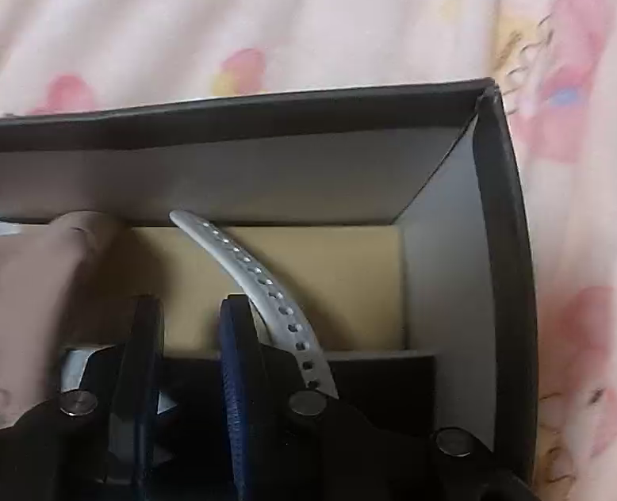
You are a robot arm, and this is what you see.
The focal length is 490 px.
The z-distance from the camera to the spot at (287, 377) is 9 centimetres.
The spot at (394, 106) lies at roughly 9 centimetres from the camera.
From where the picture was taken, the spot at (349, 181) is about 12 centimetres away.
